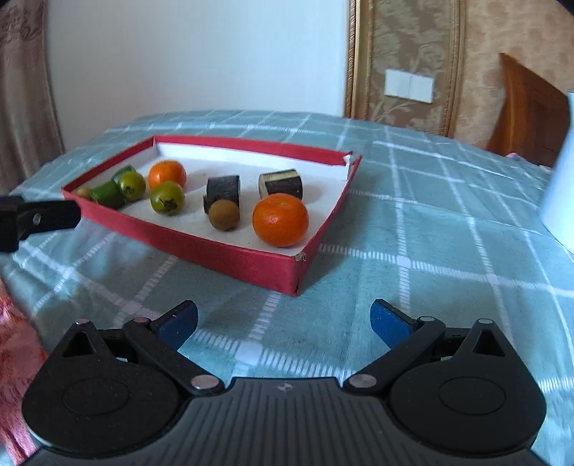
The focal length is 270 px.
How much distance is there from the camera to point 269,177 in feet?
0.79

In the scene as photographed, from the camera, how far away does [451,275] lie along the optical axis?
19.0cm

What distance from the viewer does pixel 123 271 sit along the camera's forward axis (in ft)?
0.63

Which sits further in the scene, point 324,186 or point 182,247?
point 324,186

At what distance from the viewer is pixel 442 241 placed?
22.5 centimetres

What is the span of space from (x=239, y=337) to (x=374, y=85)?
0.84 m

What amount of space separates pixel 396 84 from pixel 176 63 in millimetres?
757

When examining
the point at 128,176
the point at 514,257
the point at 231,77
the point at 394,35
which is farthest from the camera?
the point at 231,77

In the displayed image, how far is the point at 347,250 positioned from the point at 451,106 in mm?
880

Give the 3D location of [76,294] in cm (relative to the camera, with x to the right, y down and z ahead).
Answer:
(-16.9, 4.5, 16.7)

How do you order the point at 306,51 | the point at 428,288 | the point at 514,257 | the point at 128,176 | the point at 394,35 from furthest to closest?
the point at 306,51
the point at 394,35
the point at 128,176
the point at 514,257
the point at 428,288

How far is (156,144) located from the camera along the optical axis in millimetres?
385

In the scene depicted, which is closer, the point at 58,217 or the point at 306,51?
the point at 58,217

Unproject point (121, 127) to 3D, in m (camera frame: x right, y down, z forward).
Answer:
(-0.471, -0.323, 0.622)

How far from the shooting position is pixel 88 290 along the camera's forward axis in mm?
172

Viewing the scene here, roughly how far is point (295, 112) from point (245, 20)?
0.45 meters

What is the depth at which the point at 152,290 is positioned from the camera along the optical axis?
177 millimetres

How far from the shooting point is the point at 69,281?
0.581 feet

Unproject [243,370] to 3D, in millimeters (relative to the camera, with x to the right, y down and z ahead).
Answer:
(-23, 72, 135)

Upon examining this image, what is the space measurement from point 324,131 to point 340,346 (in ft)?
1.45

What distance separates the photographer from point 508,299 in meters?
0.16

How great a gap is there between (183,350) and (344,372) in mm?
94
